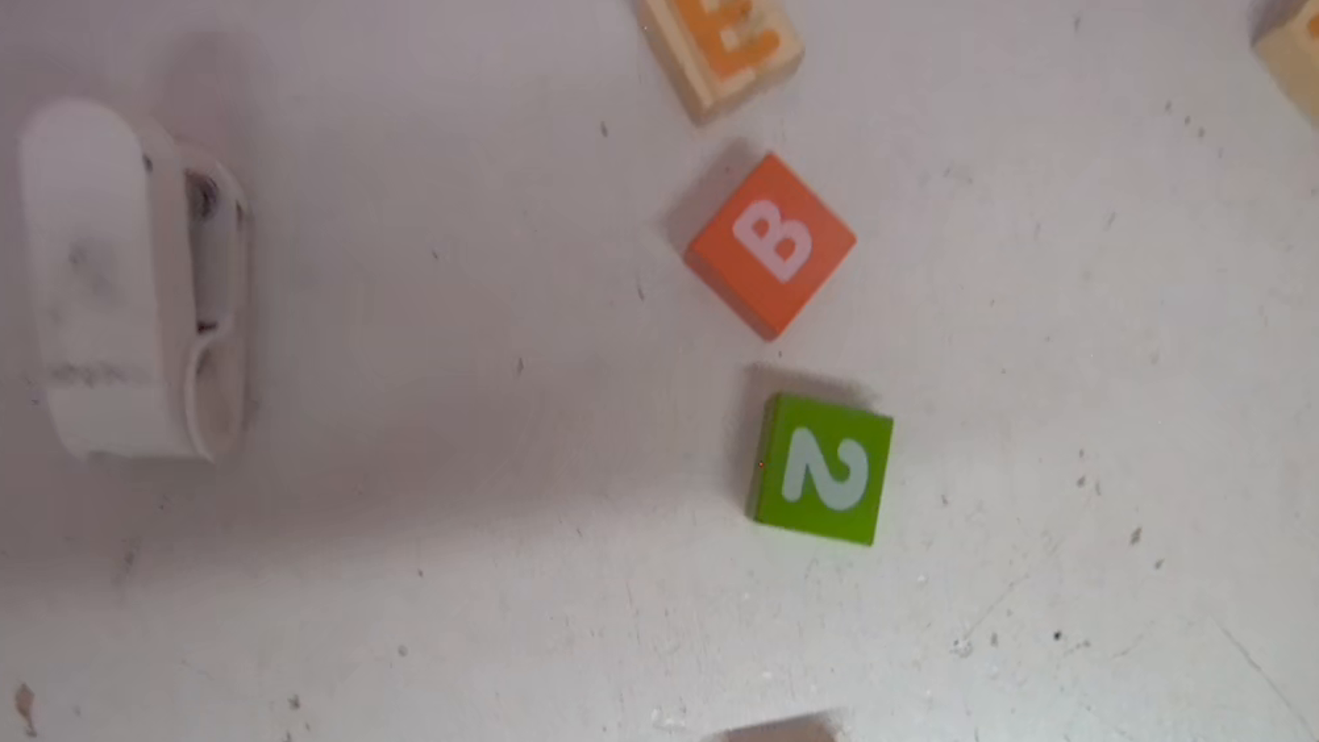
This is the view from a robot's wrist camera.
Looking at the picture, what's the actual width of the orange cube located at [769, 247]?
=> Approximately 2.9 cm.
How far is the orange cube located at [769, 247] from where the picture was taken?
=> Close to 21.0 cm.
